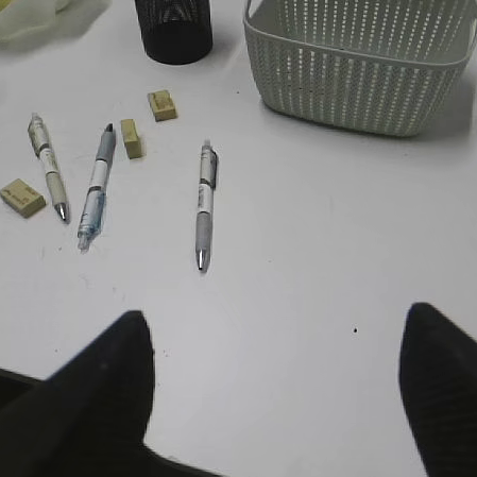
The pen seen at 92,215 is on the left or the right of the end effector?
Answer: Left.
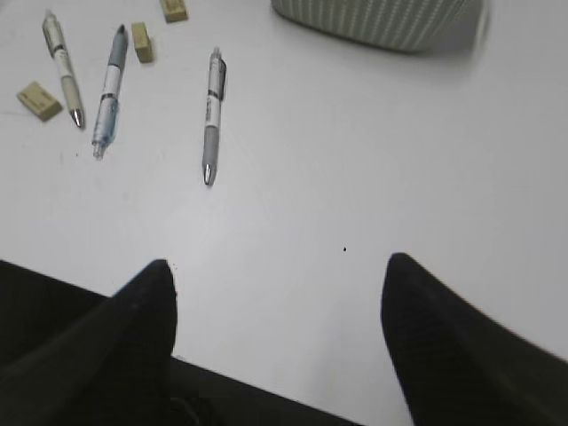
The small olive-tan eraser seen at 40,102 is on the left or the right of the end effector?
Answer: Left.
